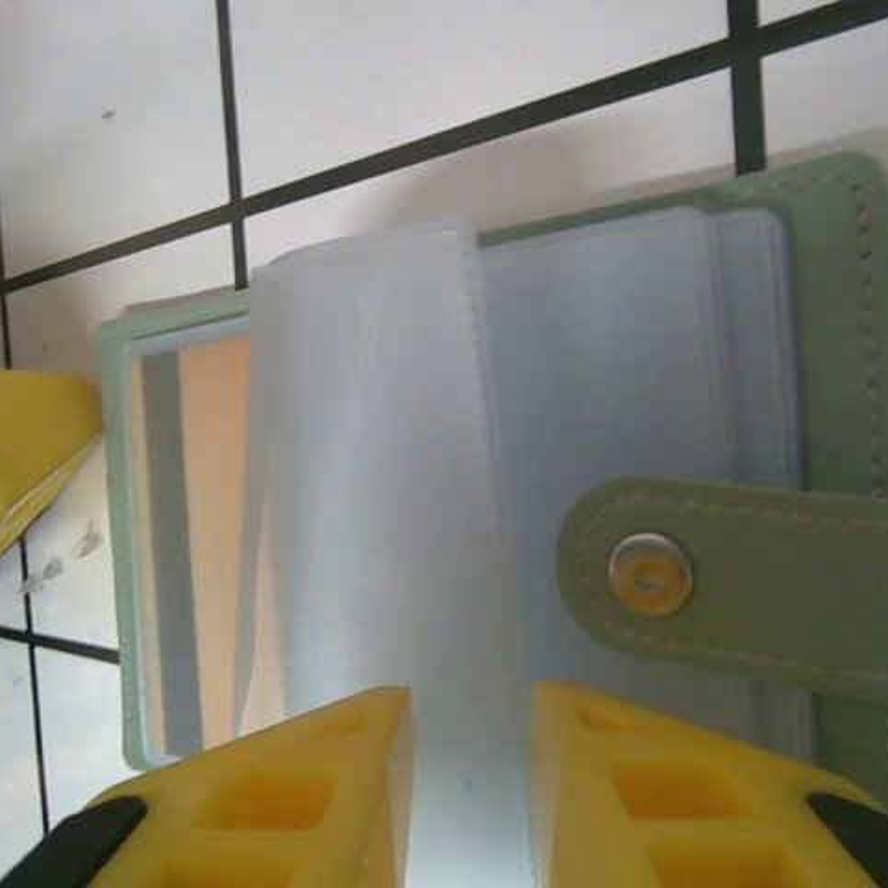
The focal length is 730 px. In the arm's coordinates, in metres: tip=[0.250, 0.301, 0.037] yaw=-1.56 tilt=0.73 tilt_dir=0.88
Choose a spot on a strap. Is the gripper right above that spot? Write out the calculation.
Strap: pixel (792, 583)
Where the gripper would land: (499, 705)
Gap right in the image: about 0.036 m
Gap up in the image: about 0.019 m
Image right, in the arm's axes = (cos(yaw), sin(yaw)) = (cos(-1.56), sin(-1.56)) = (0.011, -1.000)
Image up, in the arm's axes = (-sin(yaw), cos(yaw)) = (1.000, 0.011)
Move = gap right * image right + gap up * image up = 0.036 * (0.011, -1.000) + 0.019 * (1.000, 0.011) = (0.019, -0.036) m
New position = tip + move = (0.250, 0.301) + (0.019, -0.036) = (0.269, 0.265) m
Length of the move = sqrt(0.019^2 + (-0.036)^2) = 0.041 m
Lined up (within 0.02 m)? 0.041 >= 0.02, so no
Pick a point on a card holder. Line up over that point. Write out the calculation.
Card holder: pixel (837, 370)
Where the gripper would land: (499, 705)
Gap right in the image: about 0.039 m
Gap up in the image: about 0.043 m
Image right, in the arm's axes = (cos(yaw), sin(yaw)) = (cos(-1.56), sin(-1.56)) = (0.011, -1.000)
Image up, in the arm's axes = (-sin(yaw), cos(yaw)) = (1.000, 0.011)
Move = gap right * image right + gap up * image up = 0.039 * (0.011, -1.000) + 0.043 * (1.000, 0.011) = (0.043, -0.039) m
New position = tip + move = (0.250, 0.301) + (0.043, -0.039) = (0.293, 0.262) m
Length of the move = sqrt(0.043^2 + (-0.039)^2) = 0.058 m
Lined up before moving (within 0.02 m)? 0.058 >= 0.02, so no
